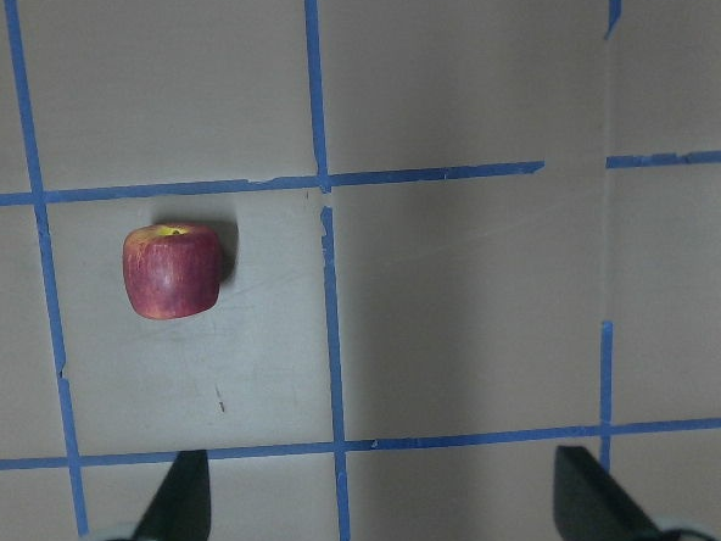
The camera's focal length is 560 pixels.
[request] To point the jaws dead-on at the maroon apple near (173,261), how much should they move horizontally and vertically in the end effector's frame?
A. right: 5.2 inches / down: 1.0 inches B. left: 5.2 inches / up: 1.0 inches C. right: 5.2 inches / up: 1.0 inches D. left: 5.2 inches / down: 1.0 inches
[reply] B.
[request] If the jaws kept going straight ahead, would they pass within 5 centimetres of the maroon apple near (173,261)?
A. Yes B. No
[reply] B.
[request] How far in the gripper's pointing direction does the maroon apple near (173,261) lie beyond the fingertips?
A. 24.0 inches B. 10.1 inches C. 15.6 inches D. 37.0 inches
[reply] B.
